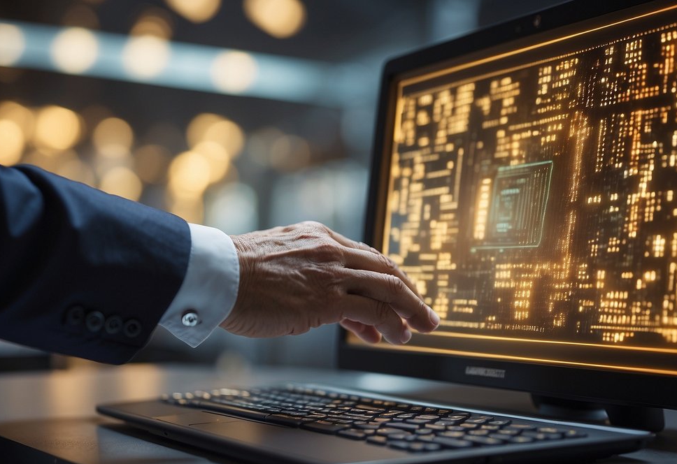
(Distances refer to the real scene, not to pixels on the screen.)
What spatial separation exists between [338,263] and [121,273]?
22cm

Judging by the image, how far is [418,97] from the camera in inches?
35.4

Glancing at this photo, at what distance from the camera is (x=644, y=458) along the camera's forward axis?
55 cm

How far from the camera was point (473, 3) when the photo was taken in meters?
3.62

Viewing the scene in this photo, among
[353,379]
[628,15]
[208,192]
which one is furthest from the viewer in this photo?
[208,192]

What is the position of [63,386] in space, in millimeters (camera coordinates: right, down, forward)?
(-415, 233, 1068)

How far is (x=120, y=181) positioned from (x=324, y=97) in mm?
1691

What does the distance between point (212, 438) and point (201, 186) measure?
528cm

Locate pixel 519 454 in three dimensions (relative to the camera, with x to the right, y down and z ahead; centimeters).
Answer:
(12, 15, 47)

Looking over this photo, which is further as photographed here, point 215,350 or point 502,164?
point 215,350

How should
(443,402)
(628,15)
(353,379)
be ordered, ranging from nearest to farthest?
(628,15) < (443,402) < (353,379)

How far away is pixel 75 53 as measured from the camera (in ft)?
15.2

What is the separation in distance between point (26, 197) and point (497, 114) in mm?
476

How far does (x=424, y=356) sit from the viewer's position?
0.80 meters

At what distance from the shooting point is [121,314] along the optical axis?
568 mm

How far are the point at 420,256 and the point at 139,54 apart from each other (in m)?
4.31

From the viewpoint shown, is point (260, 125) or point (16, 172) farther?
point (260, 125)

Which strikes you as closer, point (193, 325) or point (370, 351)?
point (193, 325)

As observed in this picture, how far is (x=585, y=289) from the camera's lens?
64 centimetres

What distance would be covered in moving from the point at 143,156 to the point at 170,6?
1.58 meters

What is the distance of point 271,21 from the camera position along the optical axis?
4.20 meters

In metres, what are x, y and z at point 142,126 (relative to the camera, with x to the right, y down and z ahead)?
(-1.41, -0.76, 5.12)

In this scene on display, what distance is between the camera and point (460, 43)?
84 cm
